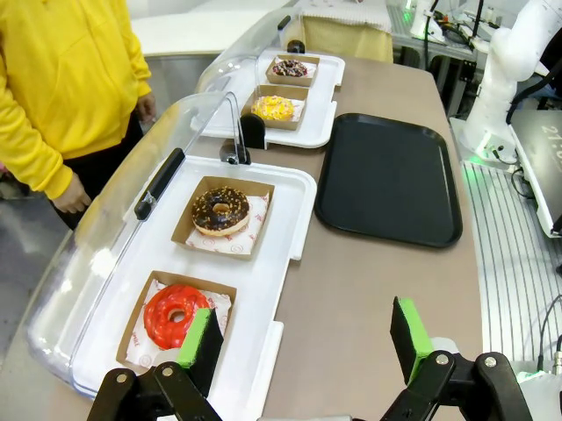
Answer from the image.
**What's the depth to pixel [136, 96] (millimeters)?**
675 mm or so.

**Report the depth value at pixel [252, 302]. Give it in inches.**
Its depth is about 17.0 in.

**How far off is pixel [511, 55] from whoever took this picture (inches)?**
About 22.2 in from the camera.

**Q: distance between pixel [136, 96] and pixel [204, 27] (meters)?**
Roughly 0.809 m.

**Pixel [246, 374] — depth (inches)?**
Roughly 14.5 in from the viewpoint.

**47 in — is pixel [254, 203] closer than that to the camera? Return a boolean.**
True

